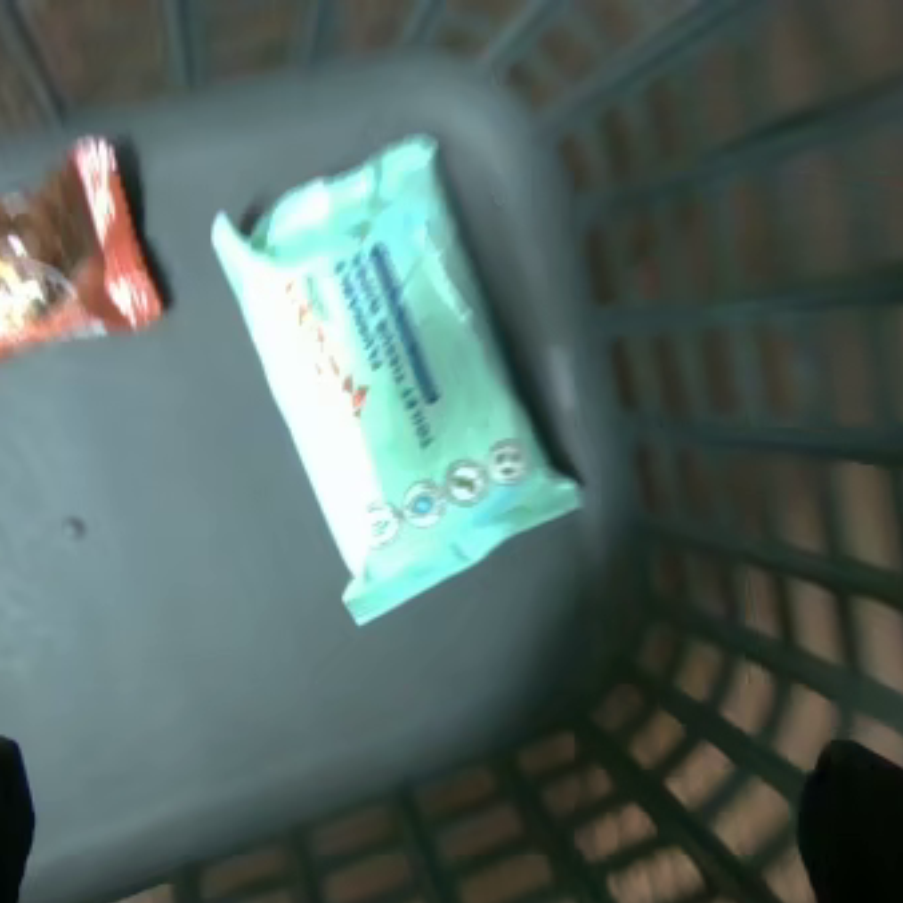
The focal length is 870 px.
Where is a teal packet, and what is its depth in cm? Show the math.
Location: (436, 482)
Opposite edges: (315, 182), (468, 564)
Size in the image = √((468 − 315)² + (564 − 182)²) = 412 px
Actual size ≈ 12.6 cm
Depth = focal length × actual size ÷ size in the image = 870 × 12.6 ÷ 412 = 26.6 cm
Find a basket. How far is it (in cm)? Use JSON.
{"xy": [864, 223], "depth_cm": 17.7}
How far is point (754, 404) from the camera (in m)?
0.226
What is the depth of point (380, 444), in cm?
26.0
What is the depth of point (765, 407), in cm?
22.2
